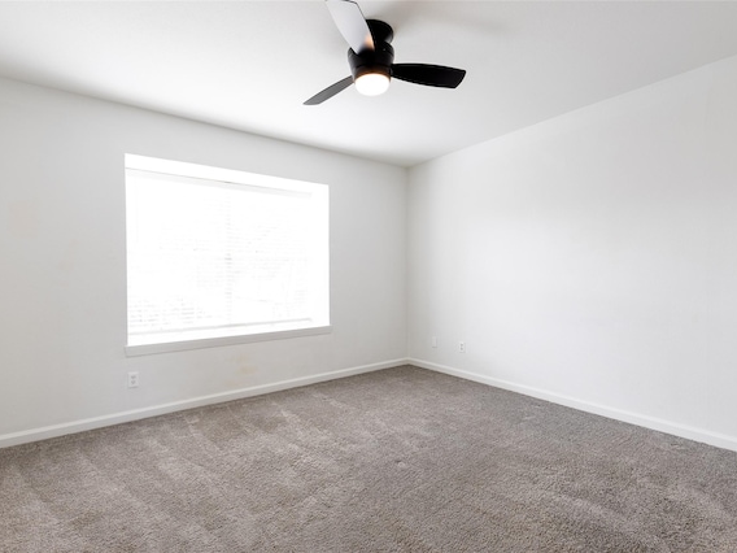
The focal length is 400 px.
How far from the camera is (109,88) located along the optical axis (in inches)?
115

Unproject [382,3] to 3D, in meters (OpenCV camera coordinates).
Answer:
(0.07, -1.35, 2.00)

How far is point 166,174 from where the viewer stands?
3749 mm

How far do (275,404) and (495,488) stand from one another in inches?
81.1

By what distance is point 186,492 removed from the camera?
217 cm

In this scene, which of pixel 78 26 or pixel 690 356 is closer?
pixel 78 26

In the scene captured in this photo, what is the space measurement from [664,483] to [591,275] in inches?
62.8

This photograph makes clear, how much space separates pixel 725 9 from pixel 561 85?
941 mm

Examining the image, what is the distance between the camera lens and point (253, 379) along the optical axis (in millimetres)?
3853

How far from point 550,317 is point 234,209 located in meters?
3.21

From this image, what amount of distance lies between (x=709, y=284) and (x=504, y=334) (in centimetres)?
170

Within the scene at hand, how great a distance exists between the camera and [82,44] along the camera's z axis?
2.38 m

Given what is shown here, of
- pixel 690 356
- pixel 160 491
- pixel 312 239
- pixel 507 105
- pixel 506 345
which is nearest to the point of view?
pixel 160 491

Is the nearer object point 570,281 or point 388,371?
point 570,281

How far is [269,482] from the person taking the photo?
7.43 feet

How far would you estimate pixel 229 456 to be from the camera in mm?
2588

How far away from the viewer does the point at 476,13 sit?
208 centimetres

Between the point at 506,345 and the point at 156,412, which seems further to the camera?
the point at 506,345

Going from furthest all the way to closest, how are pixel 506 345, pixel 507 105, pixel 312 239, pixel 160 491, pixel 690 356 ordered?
1. pixel 312 239
2. pixel 506 345
3. pixel 507 105
4. pixel 690 356
5. pixel 160 491

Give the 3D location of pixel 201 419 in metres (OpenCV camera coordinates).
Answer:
(-1.31, 1.13, 3.22)

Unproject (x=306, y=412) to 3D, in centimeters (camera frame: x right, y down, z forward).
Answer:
(-51, 113, 337)

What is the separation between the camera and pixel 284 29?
7.30 ft

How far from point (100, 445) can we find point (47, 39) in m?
2.51
